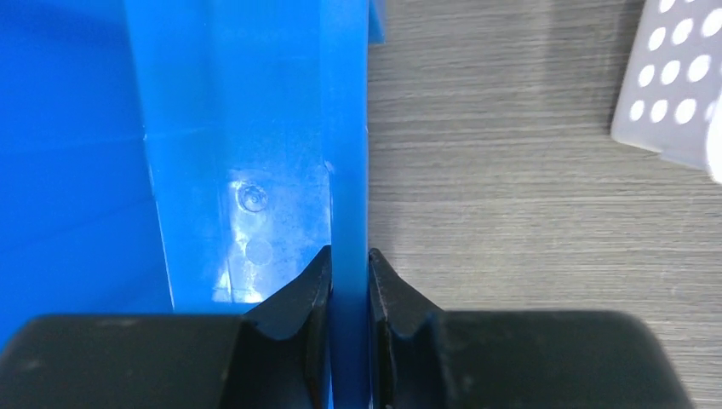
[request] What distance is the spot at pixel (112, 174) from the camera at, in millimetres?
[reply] Estimated at 190 millimetres.
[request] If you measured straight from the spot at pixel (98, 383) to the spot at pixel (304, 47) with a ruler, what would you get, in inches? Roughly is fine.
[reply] Around 7 inches, point to point.
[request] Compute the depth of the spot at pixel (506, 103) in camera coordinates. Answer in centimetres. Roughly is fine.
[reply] Estimated at 19 centimetres.
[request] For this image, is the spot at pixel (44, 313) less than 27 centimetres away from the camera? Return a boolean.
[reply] true
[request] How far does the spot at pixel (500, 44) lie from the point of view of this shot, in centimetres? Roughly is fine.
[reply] Estimated at 18 centimetres.
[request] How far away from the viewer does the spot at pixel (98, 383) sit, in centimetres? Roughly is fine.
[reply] It's roughly 3 centimetres from the lens.
